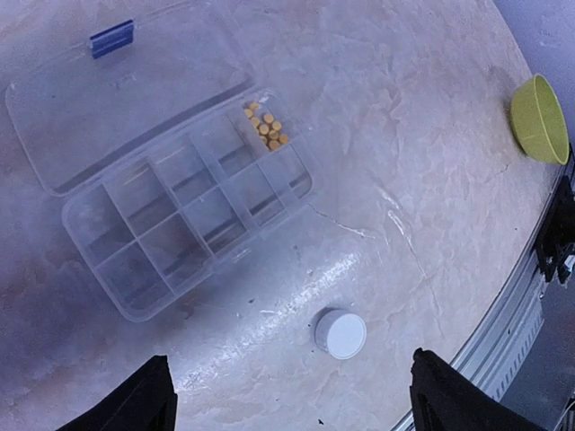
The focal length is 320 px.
Prompt: If this photo were mirrored left-to-right, would the blue latch then appear to the right of the white cap at (x=340, y=331)?
[1] yes [2] no
Response: [1] yes

Prompt: To make space for a caption beside the white cap at (x=340, y=331), away from the blue latch, should the image be padded on the right or left edge?
[1] left [2] right
Response: [2] right

